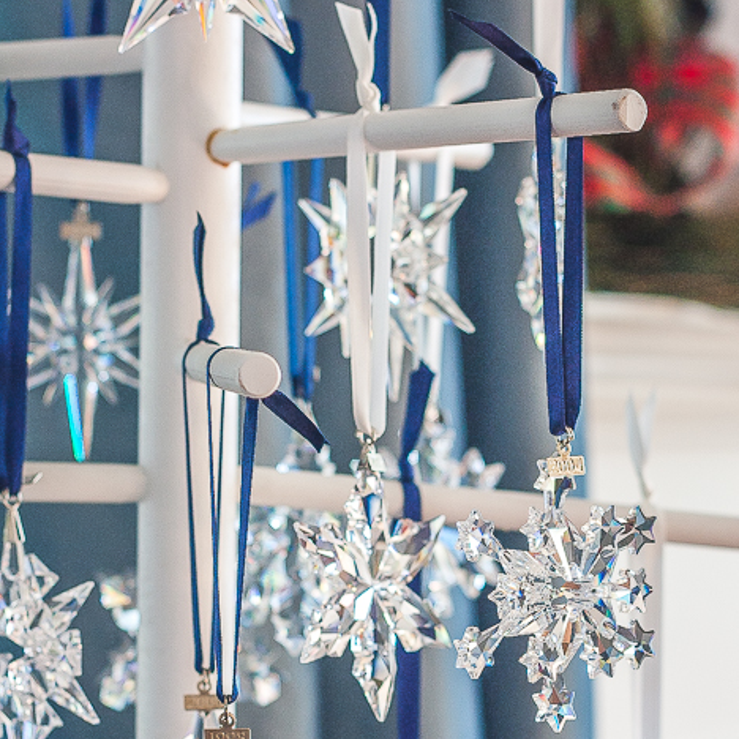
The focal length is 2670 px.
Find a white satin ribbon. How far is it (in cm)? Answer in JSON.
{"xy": [360, 236], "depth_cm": 68.2}
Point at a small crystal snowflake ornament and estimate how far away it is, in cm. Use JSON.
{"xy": [562, 592], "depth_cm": 65.3}
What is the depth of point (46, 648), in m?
0.692
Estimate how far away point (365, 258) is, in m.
0.682
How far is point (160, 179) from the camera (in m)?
0.757
